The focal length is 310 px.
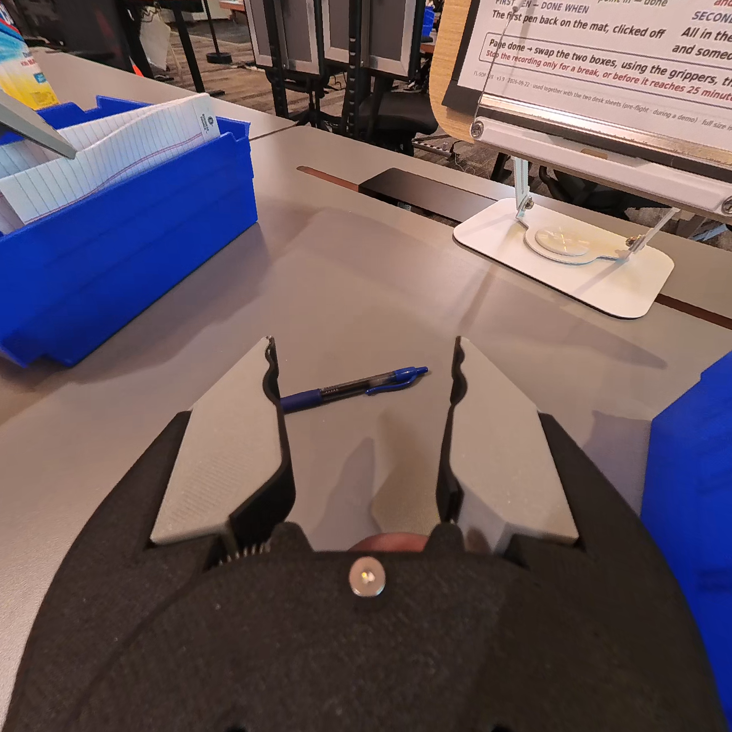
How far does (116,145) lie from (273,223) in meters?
0.186

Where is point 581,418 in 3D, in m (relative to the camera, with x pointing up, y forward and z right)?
(-0.040, 0.236, 0.165)

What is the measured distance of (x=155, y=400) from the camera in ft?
0.763

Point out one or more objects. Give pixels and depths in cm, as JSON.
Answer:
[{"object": "grey tabletop", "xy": [356, 277], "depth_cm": 33.4}]

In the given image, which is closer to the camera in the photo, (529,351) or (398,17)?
(529,351)

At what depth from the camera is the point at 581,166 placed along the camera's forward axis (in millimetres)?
237

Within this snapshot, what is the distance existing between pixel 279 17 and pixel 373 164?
0.616 m

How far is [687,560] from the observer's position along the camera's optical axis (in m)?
0.147

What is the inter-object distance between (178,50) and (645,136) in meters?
6.735

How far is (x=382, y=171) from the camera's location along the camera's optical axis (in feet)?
1.689

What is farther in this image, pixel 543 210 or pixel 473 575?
pixel 543 210

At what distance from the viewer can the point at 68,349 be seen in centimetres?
24.0

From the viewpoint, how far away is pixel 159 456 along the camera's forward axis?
0.245 ft

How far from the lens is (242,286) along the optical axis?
318 mm

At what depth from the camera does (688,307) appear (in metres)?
0.321

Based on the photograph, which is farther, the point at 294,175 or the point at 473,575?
the point at 294,175

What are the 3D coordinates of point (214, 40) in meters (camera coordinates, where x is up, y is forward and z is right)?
(4.609, 4.345, -2.144)

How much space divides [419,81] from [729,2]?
3.655 meters
